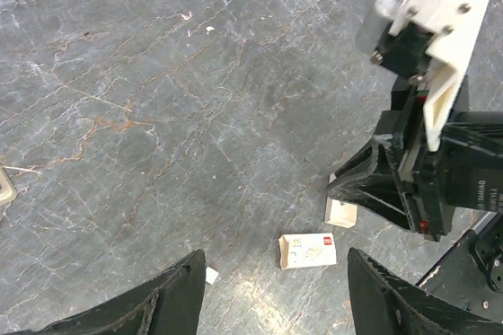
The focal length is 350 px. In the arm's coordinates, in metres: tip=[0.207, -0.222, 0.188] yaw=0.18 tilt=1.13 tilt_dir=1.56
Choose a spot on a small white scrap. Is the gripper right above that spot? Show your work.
Small white scrap: at (214, 273)
Spot straight below the gripper: (201, 276)
Error right in the picture ~ 0.010 m
Error up in the picture ~ 0.002 m
Picture right, in the arm's axes = (cos(yaw), sin(yaw)) = (cos(0.18), sin(0.18)) = (0.984, 0.179)
Picture up, in the arm's axes = (-sin(yaw), cos(yaw)) = (-0.179, 0.984)
Move = error right * picture right + error up * picture up = 0.010 * (0.984, 0.179) + 0.002 * (-0.179, 0.984) = (0.009, 0.004) m
Goal = tip + move = (0.207, -0.222) + (0.009, 0.004) = (0.216, -0.218) m
Distance to move = sqrt(0.009**2 + 0.004**2) = 0.010 m
Lined up (within 0.02 m)? 0.010 < 0.02, so yes
